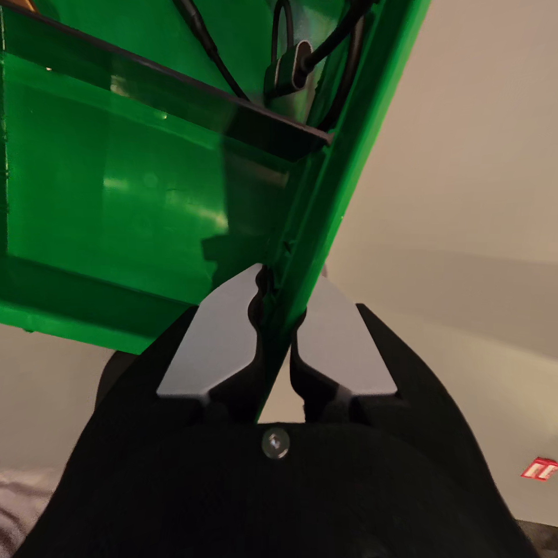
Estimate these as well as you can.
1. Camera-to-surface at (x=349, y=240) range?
185 mm
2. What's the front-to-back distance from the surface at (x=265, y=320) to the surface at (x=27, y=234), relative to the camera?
43 mm
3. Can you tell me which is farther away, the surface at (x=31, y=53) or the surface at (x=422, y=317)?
the surface at (x=422, y=317)
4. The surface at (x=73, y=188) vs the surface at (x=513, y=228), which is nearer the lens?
the surface at (x=73, y=188)
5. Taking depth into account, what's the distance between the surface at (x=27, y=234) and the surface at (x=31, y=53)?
111 mm
